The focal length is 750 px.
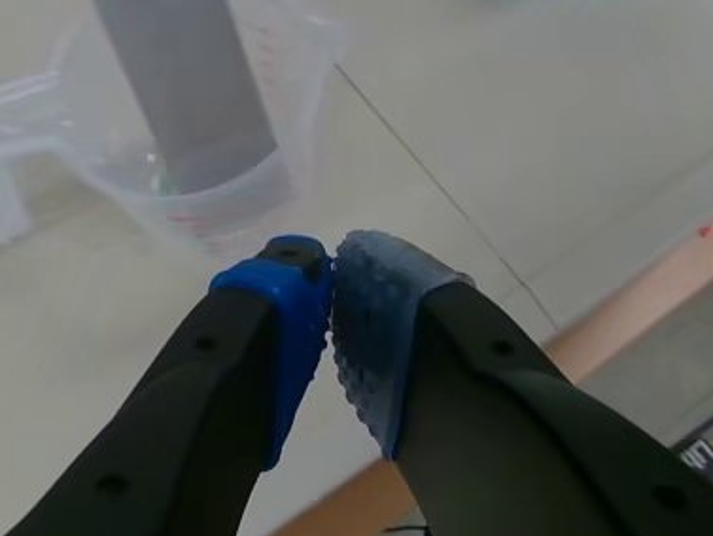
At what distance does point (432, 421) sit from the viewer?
103 millimetres

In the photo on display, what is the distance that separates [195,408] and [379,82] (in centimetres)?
28.4

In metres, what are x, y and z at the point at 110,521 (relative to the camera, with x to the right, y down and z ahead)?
(-0.021, 0.022, 0.063)

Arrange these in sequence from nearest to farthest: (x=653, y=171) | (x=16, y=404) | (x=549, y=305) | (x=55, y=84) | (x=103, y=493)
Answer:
(x=103, y=493)
(x=55, y=84)
(x=16, y=404)
(x=549, y=305)
(x=653, y=171)

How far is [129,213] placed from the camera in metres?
0.305

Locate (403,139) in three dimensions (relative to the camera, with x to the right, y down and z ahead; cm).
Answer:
(2.0, -5.7, 33.2)

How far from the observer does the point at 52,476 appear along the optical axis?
0.866 ft

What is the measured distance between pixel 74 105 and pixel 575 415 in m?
0.207

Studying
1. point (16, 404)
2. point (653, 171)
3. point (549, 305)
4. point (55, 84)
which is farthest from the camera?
point (653, 171)

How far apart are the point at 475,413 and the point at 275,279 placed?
0.034m

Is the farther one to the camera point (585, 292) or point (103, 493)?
point (585, 292)

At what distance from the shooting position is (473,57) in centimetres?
35.2

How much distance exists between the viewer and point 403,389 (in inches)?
4.34

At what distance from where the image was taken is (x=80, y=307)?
28.9 centimetres

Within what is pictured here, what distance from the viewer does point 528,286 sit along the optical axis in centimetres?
31.1

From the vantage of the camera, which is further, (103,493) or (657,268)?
(657,268)

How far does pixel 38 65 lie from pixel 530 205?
9.14 inches

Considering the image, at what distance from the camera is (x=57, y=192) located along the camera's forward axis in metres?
0.308

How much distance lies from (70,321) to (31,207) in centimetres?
5.6

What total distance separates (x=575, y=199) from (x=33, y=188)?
23.3 cm

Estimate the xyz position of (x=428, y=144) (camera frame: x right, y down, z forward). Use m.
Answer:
(0.031, -0.054, 0.332)

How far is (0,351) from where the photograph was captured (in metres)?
0.279

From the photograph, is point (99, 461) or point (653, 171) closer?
point (99, 461)
